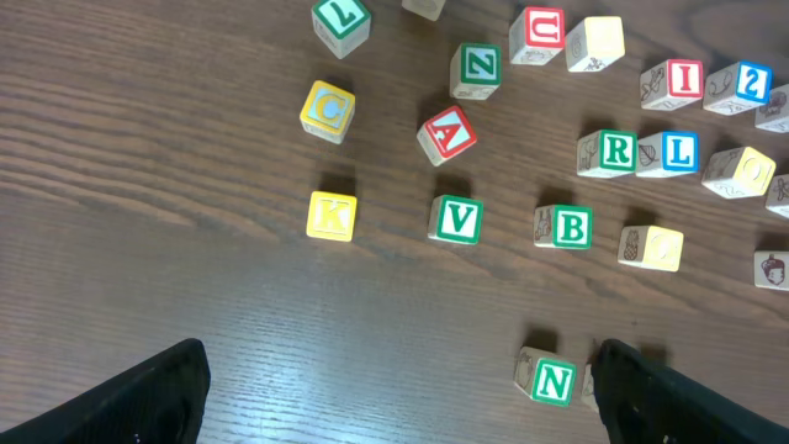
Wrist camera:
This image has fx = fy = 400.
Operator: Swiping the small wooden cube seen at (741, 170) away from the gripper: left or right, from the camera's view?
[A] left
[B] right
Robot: [B]
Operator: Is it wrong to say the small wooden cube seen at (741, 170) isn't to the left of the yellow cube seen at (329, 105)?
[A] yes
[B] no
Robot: [B]
